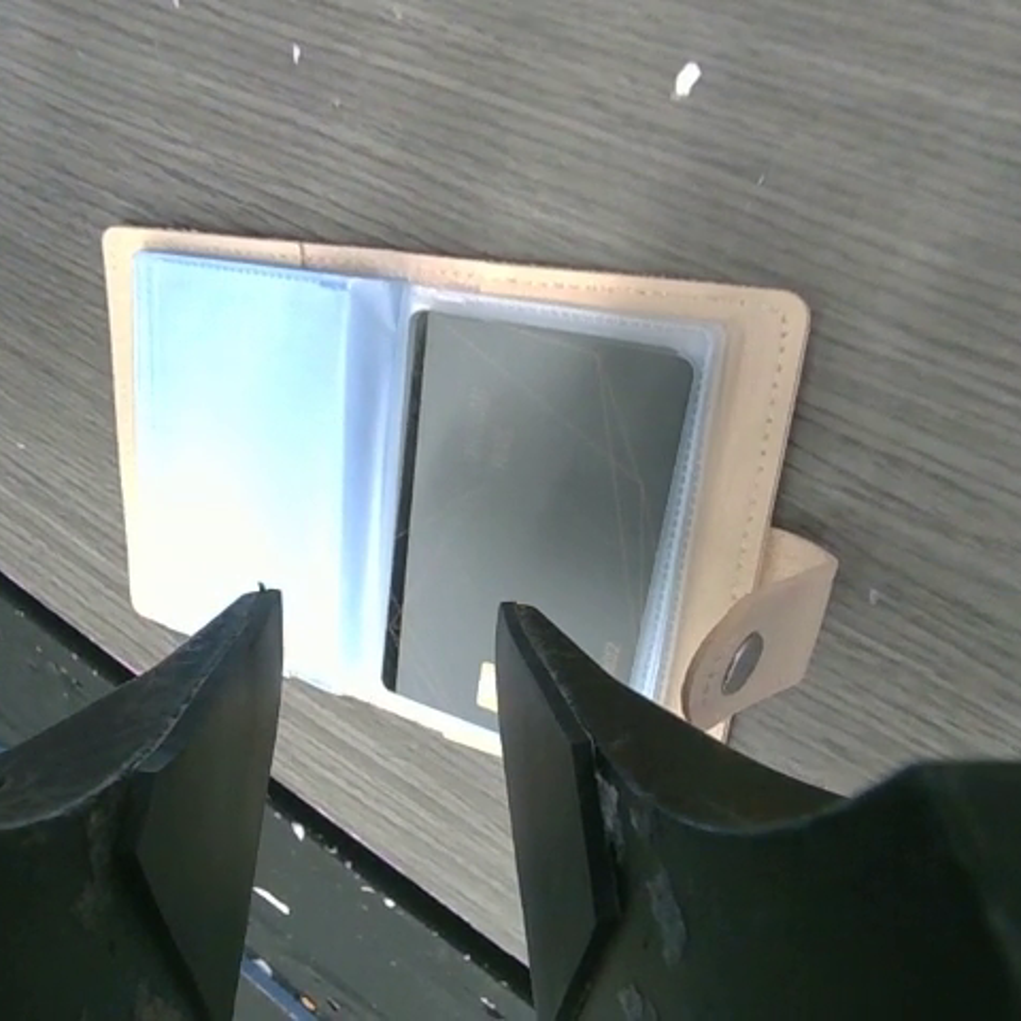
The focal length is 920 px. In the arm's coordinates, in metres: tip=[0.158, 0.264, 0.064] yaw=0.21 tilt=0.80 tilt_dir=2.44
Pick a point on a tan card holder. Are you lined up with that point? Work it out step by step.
Tan card holder: pixel (741, 639)
Spot straight below the gripper: (499, 549)
Offset right in the picture ≈ 0.053 m
Offset up in the picture ≈ 0.003 m
Picture right, in the arm's axes = (cos(yaw), sin(yaw)) = (cos(0.21), sin(0.21)) = (0.978, 0.208)
Picture up, in the arm's axes = (-sin(yaw), cos(yaw)) = (-0.208, 0.978)
Move = offset right × picture right + offset up × picture up = 0.053 × (0.978, 0.208) + 0.003 × (-0.208, 0.978) = (0.051, 0.014) m
Goal = tip + move = (0.158, 0.264) + (0.051, 0.014) = (0.209, 0.278) m
Length of the move = √(0.051² + 0.014²) = 0.053 m
Lined up (within 0.02 m)? 0.053 ≥ 0.02, so no
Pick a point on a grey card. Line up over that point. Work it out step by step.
Grey card: pixel (547, 409)
Spot straight below the gripper: (499, 549)
Offset right in the picture ≈ 0.008 m
Offset up in the picture ≈ 0.029 m
Picture right, in the arm's axes = (cos(yaw), sin(yaw)) = (cos(0.21), sin(0.21)) = (0.978, 0.208)
Picture up, in the arm's axes = (-sin(yaw), cos(yaw)) = (-0.208, 0.978)
Move = offset right × picture right + offset up × picture up = 0.008 × (0.978, 0.208) + 0.029 × (-0.208, 0.978) = (0.002, 0.030) m
Goal = tip + move = (0.158, 0.264) + (0.002, 0.030) = (0.160, 0.294) m
Length of the move = √(0.002² + 0.030²) = 0.030 m
Lined up before the move (within 0.02 m)? 0.030 ≥ 0.02, so no
